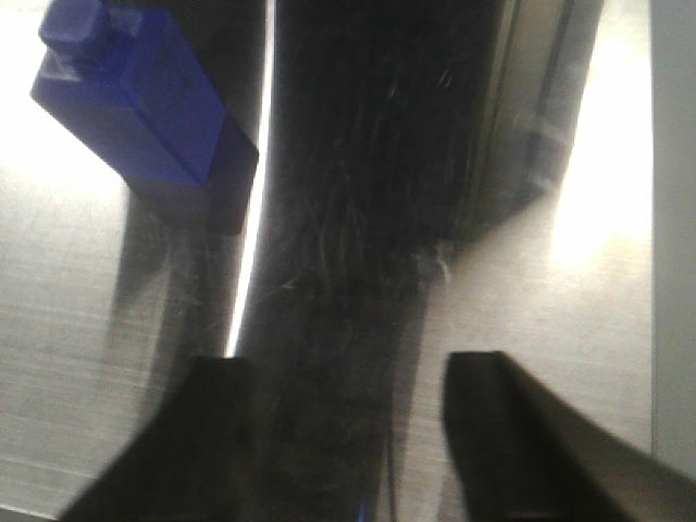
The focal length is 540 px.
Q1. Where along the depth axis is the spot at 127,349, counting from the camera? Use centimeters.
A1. 23.1 cm or so.

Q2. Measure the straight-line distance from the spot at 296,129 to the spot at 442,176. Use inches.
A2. roughly 2.9 in

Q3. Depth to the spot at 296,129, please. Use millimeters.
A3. 264 mm.

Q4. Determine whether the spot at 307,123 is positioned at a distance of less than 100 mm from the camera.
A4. no

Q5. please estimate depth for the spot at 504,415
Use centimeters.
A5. Close to 8.8 cm.

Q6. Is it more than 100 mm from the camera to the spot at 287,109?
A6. yes

